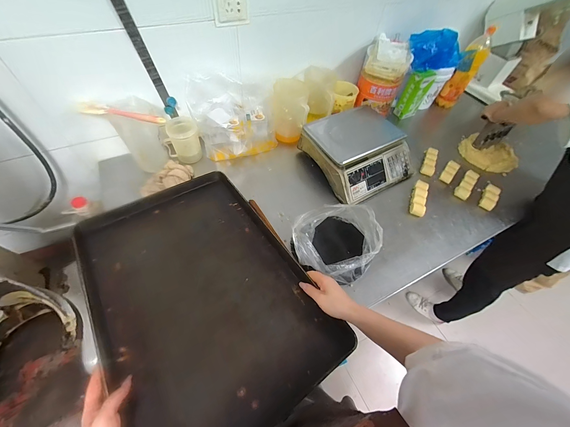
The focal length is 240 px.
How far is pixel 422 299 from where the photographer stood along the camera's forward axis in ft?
5.011

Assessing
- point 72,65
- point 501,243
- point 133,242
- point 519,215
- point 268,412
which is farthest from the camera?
point 501,243

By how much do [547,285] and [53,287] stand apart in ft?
9.326

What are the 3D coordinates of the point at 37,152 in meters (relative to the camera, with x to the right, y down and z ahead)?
(-0.765, -0.189, 0.757)

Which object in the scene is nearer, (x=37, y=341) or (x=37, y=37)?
(x=37, y=37)

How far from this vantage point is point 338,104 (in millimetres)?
1046

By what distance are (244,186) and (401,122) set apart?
33.16 inches

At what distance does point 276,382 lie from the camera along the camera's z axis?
43.5 centimetres

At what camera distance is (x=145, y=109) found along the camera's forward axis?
2.529 ft

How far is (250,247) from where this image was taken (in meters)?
0.617

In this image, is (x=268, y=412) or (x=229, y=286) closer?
(x=268, y=412)

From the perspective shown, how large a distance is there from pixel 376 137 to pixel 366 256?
43.0cm

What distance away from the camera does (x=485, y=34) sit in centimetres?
98.1

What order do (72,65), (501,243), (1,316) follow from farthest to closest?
(501,243) → (1,316) → (72,65)

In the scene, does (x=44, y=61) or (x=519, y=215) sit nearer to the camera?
(x=44, y=61)

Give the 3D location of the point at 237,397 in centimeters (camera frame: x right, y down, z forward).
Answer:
(-8.2, 31.4, 41.7)

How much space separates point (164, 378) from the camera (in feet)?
1.405

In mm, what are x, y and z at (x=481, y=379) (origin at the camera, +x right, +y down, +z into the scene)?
(200, 169, 249)

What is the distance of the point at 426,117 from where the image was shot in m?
1.241

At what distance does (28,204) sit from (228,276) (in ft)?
2.758

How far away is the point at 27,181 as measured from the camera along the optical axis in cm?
83.3

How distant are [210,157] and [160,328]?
61.0 cm

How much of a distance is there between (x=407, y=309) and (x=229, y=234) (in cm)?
136.9
